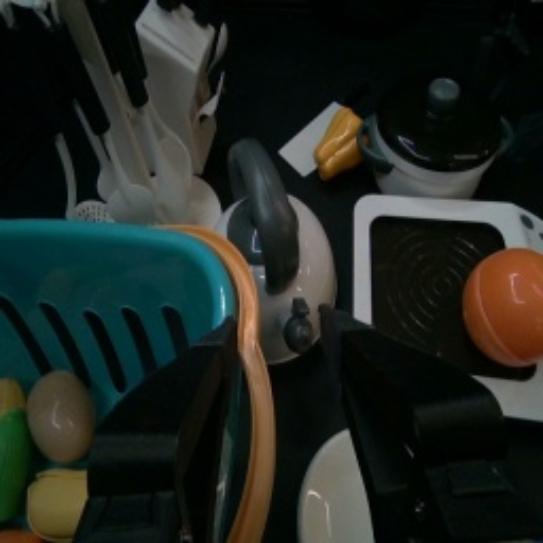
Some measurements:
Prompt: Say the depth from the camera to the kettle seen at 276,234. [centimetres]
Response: 19.9 centimetres.

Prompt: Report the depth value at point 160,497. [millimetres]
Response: Close to 69 millimetres.

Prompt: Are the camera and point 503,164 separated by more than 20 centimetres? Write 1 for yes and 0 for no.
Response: 1

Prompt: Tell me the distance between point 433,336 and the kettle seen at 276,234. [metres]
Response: About 0.144 metres.

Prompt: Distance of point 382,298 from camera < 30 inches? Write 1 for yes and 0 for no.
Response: 1

